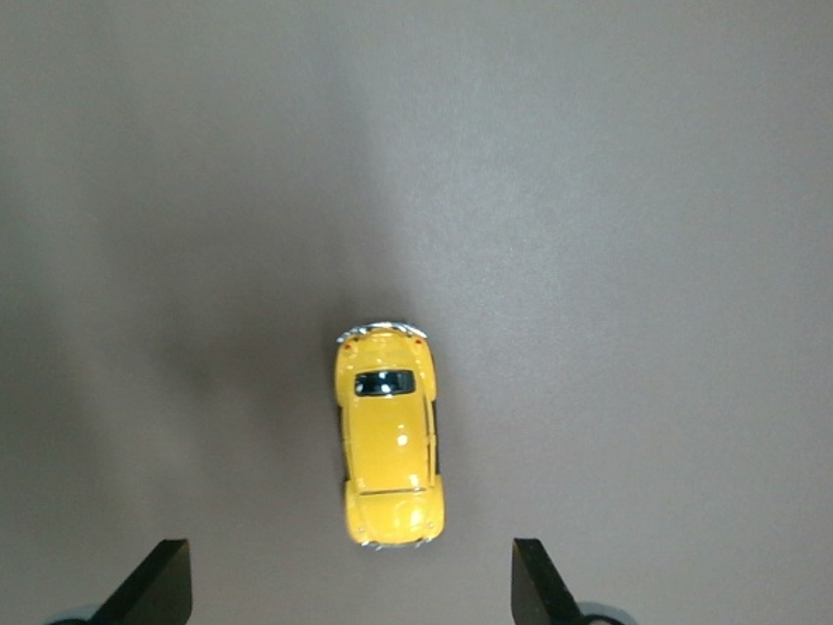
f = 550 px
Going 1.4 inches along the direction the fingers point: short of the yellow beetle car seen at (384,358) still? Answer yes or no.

Yes

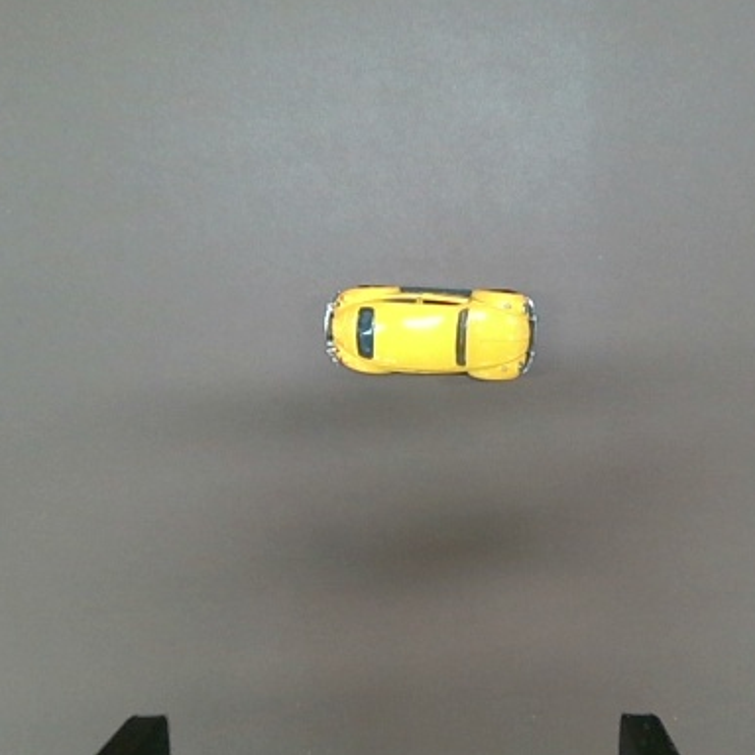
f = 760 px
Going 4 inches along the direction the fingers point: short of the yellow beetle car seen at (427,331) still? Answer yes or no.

Yes

